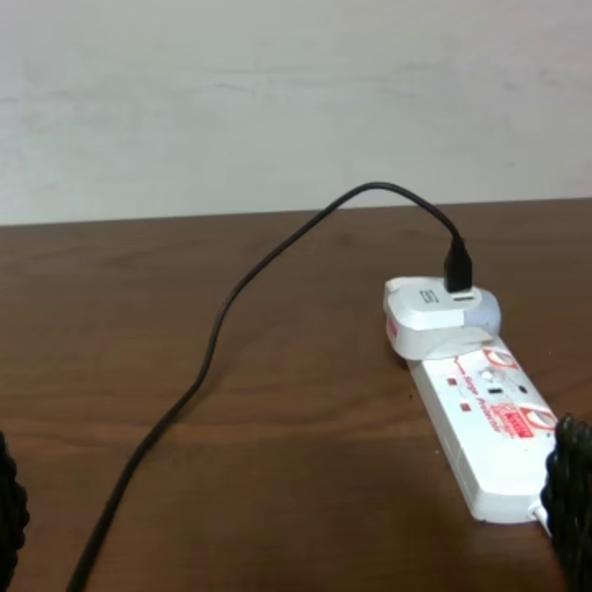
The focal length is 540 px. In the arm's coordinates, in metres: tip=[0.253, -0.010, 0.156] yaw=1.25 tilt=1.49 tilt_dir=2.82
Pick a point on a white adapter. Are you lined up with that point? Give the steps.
White adapter: at (492, 416)
Where the gripper would land if it went straight down: below the picture
Offset right in the picture ≈ 0.115 m
Offset up in the picture ≈ 0.161 m
Picture right, in the arm's axes = (cos(yaw), sin(yaw)) = (cos(1.25), sin(1.25)) = (0.315, 0.949)
Picture up, in the arm's axes = (-sin(yaw), cos(yaw)) = (-0.949, 0.315)
Move = offset right * picture right + offset up * picture up = 0.115 * (0.315, 0.949) + 0.161 * (-0.949, 0.315) = (-0.117, 0.160) m
New position = tip + move = (0.253, -0.010) + (-0.117, 0.160) = (0.136, 0.150) m
Distance to move = sqrt((-0.117)^2 + 0.160^2) = 0.198 m
Lined up (within 0.02 m)? 0.198 >= 0.02, so no
